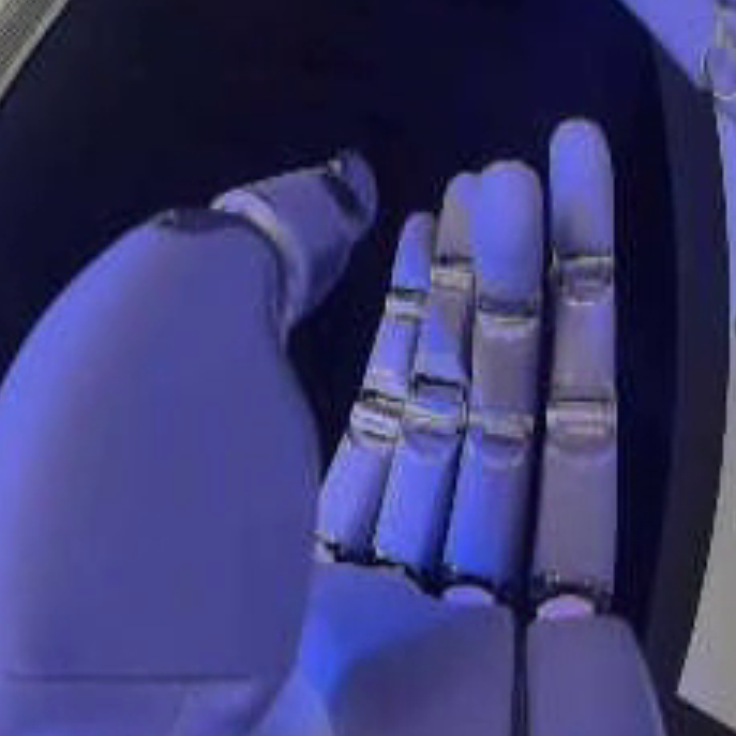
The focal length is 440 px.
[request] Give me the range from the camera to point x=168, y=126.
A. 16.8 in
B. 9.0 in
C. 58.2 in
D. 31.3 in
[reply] D
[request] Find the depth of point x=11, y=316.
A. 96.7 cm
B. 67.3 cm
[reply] B
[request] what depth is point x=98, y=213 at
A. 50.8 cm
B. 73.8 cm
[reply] B
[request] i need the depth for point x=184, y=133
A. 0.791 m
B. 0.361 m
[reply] A
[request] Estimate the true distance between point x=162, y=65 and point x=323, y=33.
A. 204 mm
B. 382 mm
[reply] B
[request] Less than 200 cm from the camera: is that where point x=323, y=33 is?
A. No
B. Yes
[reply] B
